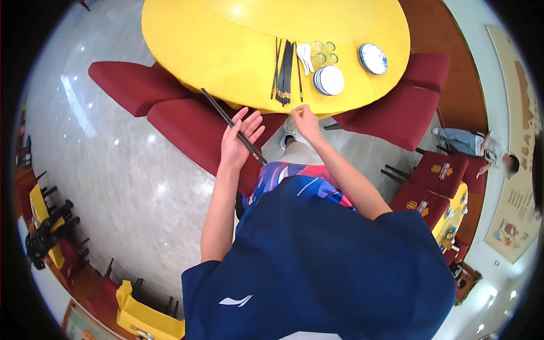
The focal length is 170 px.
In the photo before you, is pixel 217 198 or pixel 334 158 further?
pixel 334 158

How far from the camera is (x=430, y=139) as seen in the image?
1830 millimetres

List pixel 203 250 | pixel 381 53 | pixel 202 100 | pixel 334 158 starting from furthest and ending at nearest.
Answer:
pixel 381 53 > pixel 202 100 > pixel 334 158 > pixel 203 250

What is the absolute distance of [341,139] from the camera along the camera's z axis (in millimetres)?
1520

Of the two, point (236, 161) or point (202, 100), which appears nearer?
point (236, 161)

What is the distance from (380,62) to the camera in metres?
0.604

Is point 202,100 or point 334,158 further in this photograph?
point 202,100

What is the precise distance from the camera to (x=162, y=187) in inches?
51.45

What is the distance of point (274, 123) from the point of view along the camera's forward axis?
952 millimetres

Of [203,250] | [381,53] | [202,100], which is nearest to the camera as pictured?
[203,250]

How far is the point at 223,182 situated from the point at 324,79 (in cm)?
47.3

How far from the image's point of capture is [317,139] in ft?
1.546

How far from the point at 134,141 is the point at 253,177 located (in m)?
1.406

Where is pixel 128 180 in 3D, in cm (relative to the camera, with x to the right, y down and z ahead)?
(-149.7, 6.3, 121.1)

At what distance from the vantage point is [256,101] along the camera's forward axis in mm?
603

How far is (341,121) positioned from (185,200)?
1.403m

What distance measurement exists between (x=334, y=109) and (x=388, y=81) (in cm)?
38.1

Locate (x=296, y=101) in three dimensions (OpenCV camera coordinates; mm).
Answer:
(57, -277, 629)

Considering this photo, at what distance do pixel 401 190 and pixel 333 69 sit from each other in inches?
59.14

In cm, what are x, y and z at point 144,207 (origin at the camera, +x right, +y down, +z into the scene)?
(-136.2, 33.4, 131.1)

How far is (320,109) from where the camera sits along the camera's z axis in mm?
664

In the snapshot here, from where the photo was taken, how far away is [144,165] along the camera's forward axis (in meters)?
1.219

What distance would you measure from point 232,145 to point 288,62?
0.433 metres
